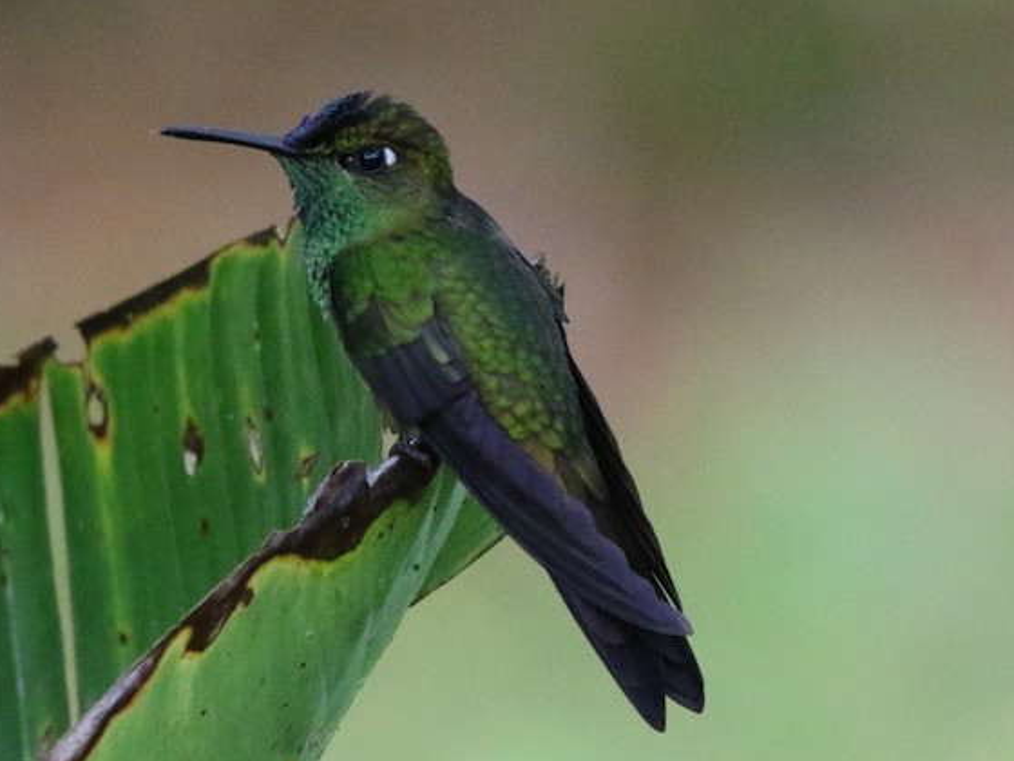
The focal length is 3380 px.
So how far away from us is the spot at pixel x=138, y=513 in this picture (mm)?
439 mm.

So how far away from us is the green hummingbird at x=477, y=370 in this picture (mm)?
453 mm.

So how far away from us is the spot at pixel x=171, y=548 in this picture (mm)?
439 mm.

So how far away from us is the spot at pixel x=167, y=423 in this picture (mm)?
440 mm.

So how far away from us is the spot at pixel x=129, y=723 in this picture (mm)?
339 mm.

If I drew a straight line from the spot at pixel x=171, y=548 to the green hummingbird at x=477, y=370, how long would it be (mm)?
49 mm.

How much distance lies between the spot at pixel x=129, y=723 and the spot at pixel x=138, y=513, point to point (mm)?
100 mm.

